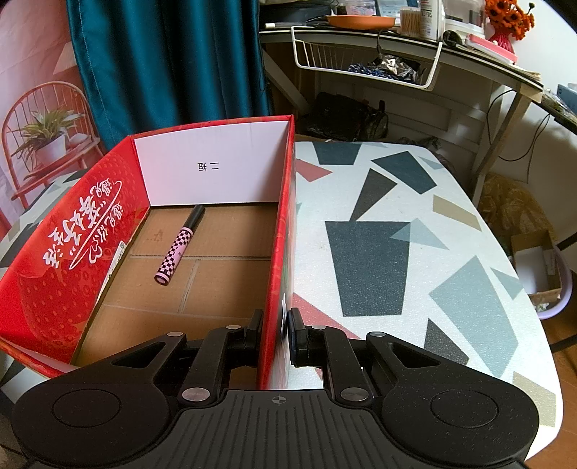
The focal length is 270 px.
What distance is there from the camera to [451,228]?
32.3cm

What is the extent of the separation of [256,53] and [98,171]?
1.706 feet

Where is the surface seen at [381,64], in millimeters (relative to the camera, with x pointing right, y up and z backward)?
(242, 442, -484)

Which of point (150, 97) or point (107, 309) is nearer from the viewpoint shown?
point (107, 309)

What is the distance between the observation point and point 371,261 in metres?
0.292

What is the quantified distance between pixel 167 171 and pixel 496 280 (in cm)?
45.6

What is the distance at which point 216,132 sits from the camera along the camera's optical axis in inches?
11.70

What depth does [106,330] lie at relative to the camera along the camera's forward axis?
0.768 feet

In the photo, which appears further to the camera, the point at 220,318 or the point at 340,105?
the point at 340,105

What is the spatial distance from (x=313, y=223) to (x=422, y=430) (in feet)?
1.015

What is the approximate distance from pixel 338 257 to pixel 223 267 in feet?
0.423

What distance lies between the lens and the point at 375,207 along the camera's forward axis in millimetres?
358

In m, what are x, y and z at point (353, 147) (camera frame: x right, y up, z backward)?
(0.153, 0.211, -0.499)

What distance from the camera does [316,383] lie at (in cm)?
18.9

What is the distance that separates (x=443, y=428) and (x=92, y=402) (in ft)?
0.261

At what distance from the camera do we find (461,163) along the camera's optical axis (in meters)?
0.891

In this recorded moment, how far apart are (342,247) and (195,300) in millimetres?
175

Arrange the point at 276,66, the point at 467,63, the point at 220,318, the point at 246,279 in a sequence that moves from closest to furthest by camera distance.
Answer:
the point at 220,318
the point at 246,279
the point at 467,63
the point at 276,66

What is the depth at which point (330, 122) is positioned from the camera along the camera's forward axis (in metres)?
0.837

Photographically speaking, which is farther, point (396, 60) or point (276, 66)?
point (276, 66)

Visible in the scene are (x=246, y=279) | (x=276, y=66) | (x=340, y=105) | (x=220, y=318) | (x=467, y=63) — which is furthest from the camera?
(x=340, y=105)

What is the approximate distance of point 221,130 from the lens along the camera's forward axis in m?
0.295

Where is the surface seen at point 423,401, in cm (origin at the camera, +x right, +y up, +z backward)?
(3.4, -3.5, -4.9)
